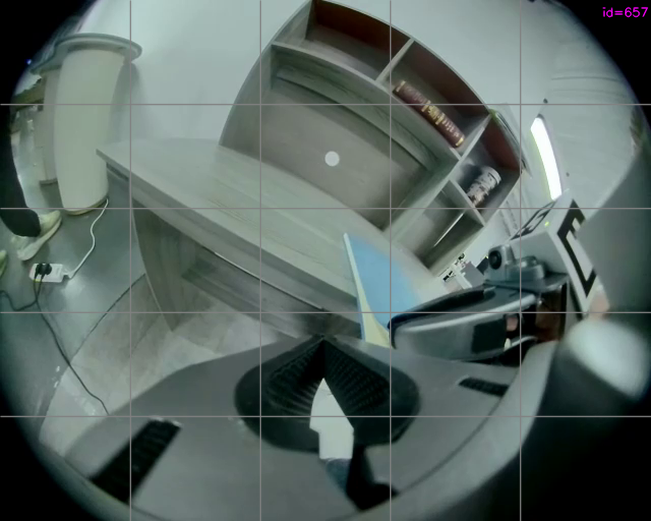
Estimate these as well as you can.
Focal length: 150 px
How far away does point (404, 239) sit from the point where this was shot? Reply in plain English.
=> Point (404, 239) sits 23 in from the camera.
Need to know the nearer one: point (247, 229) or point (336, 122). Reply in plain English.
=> Checking point (247, 229) against point (336, 122), the one with less depth is point (247, 229).
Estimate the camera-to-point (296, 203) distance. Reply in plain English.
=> Seen from the camera, point (296, 203) lies at a depth of 11 in.
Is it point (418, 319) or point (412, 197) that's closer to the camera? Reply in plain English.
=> Measured from the camera, the closer of point (418, 319) and point (412, 197) is point (418, 319).
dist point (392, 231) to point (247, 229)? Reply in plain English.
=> The Euclidean distance from point (392, 231) to point (247, 229) measures 18 in.
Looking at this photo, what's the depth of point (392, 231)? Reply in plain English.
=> The distance from the camera to point (392, 231) is 19 in.
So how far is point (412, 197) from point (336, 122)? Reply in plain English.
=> A string stretched from point (412, 197) to point (336, 122) would measure 14 in.
